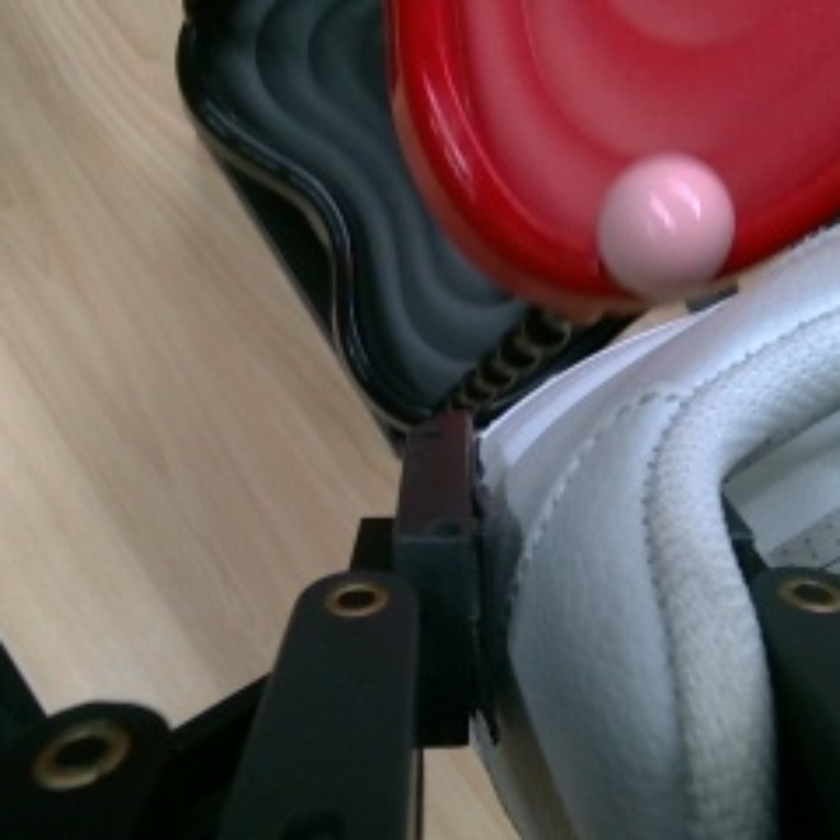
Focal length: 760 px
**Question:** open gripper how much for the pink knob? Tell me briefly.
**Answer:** Around 0.03 m, I'd say.

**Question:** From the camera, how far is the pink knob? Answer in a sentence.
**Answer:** The pink knob sits about 0.17 m away.

